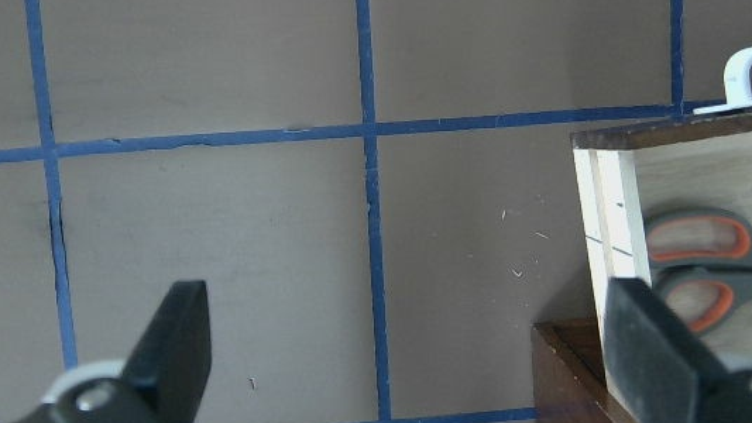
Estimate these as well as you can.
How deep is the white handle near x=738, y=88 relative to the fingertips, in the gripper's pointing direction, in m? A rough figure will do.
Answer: 0.21 metres.
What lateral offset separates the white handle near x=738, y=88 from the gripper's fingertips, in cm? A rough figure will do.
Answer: 19 centimetres right.
